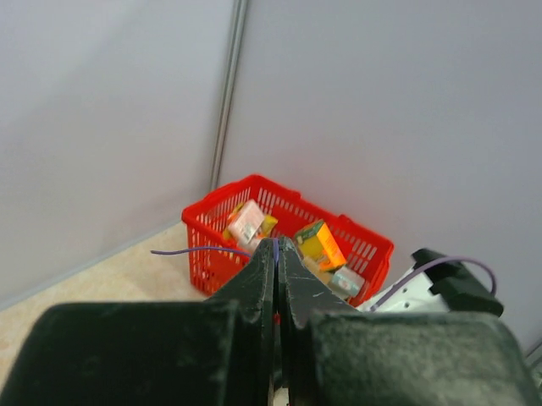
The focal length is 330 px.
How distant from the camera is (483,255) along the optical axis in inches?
30.97

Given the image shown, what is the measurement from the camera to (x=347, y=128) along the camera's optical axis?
0.86 metres

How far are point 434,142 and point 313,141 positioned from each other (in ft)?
1.02

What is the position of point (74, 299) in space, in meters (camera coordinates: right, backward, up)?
(-0.473, -0.769, -0.224)

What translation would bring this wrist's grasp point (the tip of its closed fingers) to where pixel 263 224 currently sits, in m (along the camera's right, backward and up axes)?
(-0.035, -0.835, -0.043)

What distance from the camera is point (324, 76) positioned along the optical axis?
85.2 centimetres

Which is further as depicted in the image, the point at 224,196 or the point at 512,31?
the point at 224,196

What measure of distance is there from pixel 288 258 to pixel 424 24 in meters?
0.78

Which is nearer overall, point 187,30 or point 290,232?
point 187,30

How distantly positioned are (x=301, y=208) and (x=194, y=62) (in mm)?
487

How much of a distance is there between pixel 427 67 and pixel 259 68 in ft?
1.47

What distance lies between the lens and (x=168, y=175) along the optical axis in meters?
0.98

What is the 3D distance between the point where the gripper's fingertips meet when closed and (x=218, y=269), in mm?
654

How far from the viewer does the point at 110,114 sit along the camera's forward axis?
0.73 meters

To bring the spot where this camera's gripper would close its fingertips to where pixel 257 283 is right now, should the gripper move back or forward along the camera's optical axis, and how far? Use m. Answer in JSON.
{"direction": "back", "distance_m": 0.058}

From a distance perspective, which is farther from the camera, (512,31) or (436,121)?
(436,121)

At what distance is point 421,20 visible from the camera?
70.5cm

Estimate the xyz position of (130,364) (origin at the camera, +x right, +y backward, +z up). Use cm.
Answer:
(-1.3, -3.0, -1.5)

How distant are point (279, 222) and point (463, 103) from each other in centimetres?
55.9

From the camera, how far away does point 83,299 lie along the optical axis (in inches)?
30.49

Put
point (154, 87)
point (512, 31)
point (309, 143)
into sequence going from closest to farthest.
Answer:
point (512, 31)
point (154, 87)
point (309, 143)

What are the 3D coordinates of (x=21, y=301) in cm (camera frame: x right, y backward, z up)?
(-57.0, -73.4, -22.0)

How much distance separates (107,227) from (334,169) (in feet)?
2.07

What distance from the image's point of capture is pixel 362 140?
0.85 m

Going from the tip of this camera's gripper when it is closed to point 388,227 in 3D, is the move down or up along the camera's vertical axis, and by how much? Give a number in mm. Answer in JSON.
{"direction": "down", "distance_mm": 44}

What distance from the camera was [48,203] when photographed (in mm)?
703

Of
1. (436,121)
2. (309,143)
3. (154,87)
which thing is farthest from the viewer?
(309,143)
